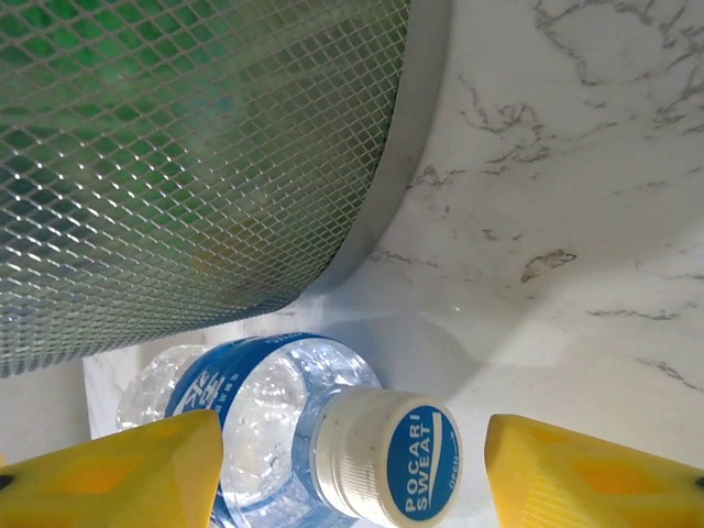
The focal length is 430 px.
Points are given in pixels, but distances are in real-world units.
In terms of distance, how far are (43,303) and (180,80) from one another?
0.179 feet

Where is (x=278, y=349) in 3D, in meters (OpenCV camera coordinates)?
(-0.021, 0.024, 0.127)

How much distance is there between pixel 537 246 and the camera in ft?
0.348

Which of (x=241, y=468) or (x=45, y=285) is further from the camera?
(x=241, y=468)

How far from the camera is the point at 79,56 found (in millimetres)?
67

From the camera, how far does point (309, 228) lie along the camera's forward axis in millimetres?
121

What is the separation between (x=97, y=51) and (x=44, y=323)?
6.1cm

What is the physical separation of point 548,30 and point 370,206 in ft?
0.203

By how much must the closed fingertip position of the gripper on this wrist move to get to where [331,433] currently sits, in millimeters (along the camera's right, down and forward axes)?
(-5, 3, 8)

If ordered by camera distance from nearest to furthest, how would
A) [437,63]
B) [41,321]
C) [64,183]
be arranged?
[64,183], [41,321], [437,63]

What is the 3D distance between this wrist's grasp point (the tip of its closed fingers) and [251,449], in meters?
0.035

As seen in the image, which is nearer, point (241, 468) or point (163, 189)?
point (163, 189)

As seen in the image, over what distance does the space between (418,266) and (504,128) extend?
4.7cm

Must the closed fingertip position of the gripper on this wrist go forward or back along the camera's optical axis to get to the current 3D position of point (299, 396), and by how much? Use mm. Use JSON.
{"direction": "forward", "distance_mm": 29}

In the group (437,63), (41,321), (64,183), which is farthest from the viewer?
(437,63)

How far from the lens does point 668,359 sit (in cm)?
8.8

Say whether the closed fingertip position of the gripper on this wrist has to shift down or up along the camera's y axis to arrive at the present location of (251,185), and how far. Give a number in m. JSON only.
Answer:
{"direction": "up", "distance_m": 0.055}

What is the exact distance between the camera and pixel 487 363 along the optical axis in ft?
0.392

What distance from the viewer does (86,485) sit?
0.231 feet

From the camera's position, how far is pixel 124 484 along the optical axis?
0.203 feet

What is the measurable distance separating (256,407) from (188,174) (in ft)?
0.211

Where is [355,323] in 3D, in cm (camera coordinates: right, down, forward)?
(0.2, 2.1, 16.0)

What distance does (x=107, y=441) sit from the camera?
7.5 centimetres

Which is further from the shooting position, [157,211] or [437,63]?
[437,63]

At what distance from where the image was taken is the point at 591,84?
0.094 metres

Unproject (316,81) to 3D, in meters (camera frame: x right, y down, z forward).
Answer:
(-0.008, -0.041, 0.096)

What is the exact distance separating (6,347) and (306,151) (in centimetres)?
8.2
